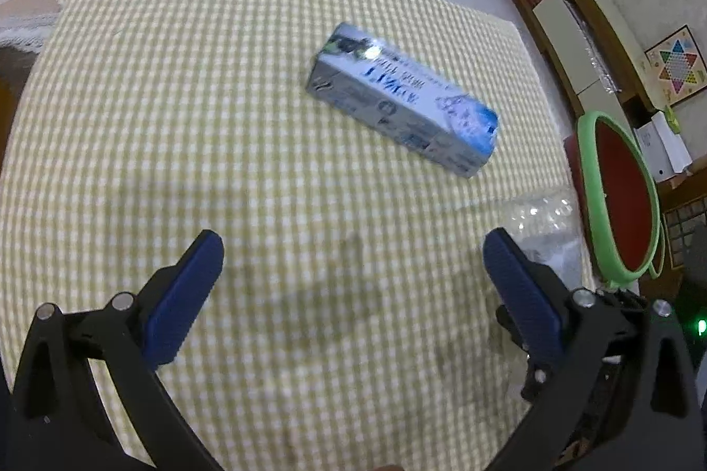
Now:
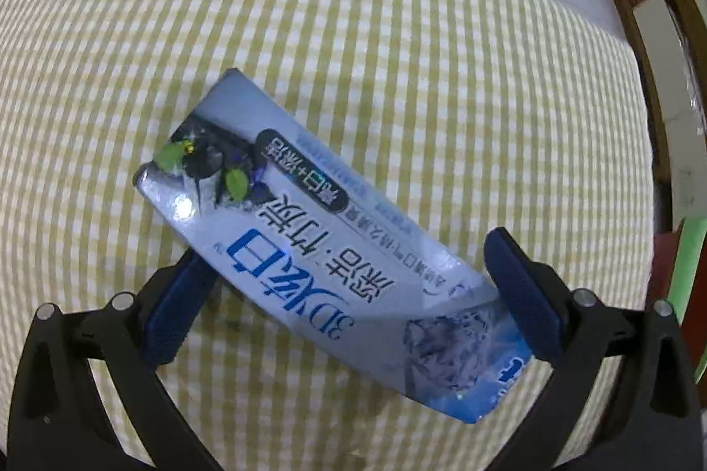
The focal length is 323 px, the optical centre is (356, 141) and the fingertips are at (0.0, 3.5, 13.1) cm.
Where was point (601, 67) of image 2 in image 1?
[494, 43]
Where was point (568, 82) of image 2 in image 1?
[473, 62]
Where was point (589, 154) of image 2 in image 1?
[501, 112]
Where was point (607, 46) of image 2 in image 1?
[496, 31]
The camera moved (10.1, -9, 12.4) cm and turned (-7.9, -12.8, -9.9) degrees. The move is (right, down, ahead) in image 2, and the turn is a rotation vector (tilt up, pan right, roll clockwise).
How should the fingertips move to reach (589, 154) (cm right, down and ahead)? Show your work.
Match in image 1: (501, 112)
Lens distortion: too large to triangulate
Estimated depth ≈ 14.7 cm
Right of the camera ≈ 13.1 cm
Down from the camera ≈ 0.7 cm
From the fingertips = (right, down, depth) - fingertips = (13.1, 0.7, 14.7) - (0.0, 3.5, 13.1) = (13.1, -2.8, 1.6) cm
Would closing now pinch that exact spot? no
